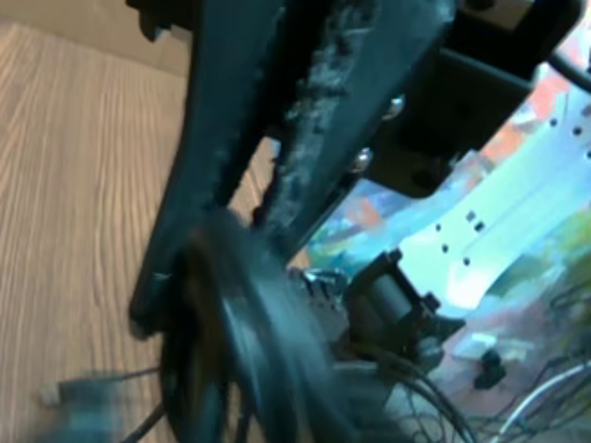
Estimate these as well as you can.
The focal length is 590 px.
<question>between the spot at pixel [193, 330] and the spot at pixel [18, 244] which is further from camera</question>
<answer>spot at pixel [18, 244]</answer>
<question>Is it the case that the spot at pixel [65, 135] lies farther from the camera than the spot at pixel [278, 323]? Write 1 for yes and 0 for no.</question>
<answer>1</answer>
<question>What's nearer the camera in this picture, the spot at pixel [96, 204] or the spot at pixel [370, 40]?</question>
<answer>spot at pixel [370, 40]</answer>
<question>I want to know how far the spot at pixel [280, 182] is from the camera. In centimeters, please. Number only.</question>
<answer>10.1</answer>
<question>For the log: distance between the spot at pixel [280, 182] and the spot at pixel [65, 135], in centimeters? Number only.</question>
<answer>62.7</answer>
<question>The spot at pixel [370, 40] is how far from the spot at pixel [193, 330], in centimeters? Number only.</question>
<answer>5.9</answer>
